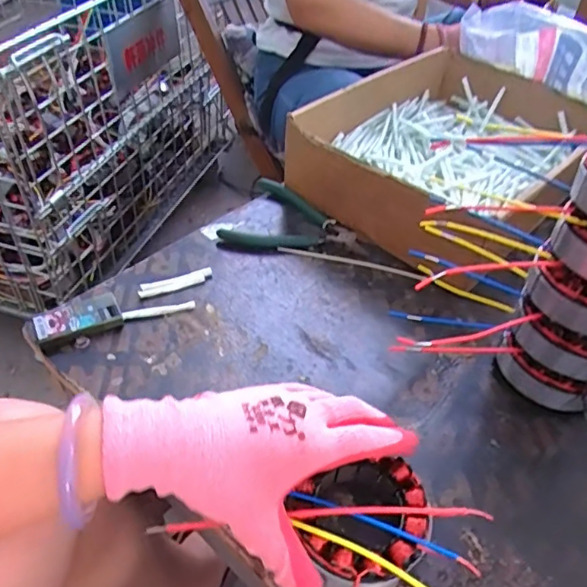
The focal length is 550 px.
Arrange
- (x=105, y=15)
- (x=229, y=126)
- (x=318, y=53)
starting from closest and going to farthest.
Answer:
(x=318, y=53) → (x=105, y=15) → (x=229, y=126)

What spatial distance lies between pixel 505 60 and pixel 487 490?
57.8 cm

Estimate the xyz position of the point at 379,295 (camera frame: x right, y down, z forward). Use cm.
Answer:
(8.1, 0.2, 51.6)

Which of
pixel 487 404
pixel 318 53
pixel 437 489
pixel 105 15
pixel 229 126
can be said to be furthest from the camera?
pixel 229 126

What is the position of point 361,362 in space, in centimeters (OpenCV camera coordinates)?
(5.7, 5.7, 45.8)

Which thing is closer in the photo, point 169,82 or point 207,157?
point 169,82

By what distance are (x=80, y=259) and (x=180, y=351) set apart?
679 millimetres

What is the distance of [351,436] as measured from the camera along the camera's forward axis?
0.32m

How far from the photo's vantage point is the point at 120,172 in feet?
3.57

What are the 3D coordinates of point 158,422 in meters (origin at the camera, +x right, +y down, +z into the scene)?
(-0.071, 0.068, 0.289)

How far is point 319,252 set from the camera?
0.55 meters

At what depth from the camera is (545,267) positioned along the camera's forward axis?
384mm

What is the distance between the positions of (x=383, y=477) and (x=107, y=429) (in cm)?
17.6

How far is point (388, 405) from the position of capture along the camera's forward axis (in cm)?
43.2

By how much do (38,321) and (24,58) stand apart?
54.6 centimetres

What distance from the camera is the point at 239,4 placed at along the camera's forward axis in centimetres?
115.3

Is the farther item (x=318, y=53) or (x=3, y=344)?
(x=3, y=344)

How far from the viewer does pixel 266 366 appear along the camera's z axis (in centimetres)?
44.6

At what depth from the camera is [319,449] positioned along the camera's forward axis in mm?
307

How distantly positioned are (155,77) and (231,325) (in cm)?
86.8

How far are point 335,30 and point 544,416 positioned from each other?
2.472ft

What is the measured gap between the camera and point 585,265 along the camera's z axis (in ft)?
1.19

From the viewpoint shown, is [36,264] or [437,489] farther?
[36,264]
